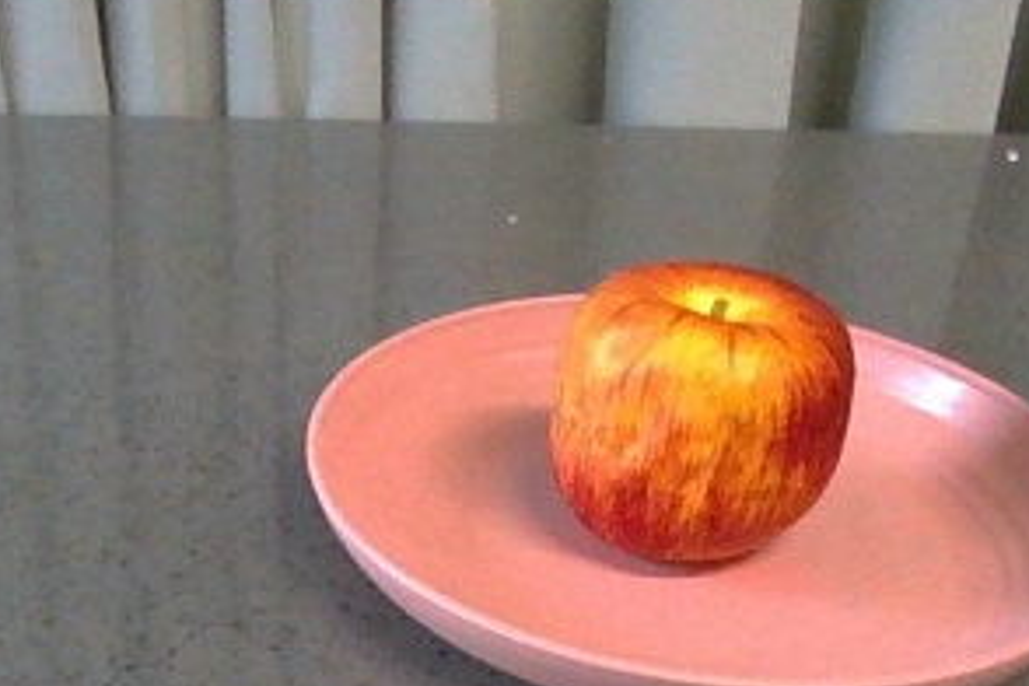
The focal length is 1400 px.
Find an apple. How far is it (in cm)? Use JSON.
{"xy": [701, 411], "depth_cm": 30.4}
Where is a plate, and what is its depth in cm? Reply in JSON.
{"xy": [957, 547], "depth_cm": 34.8}
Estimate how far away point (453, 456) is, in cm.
37.9
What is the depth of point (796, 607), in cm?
32.8
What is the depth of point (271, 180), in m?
0.632
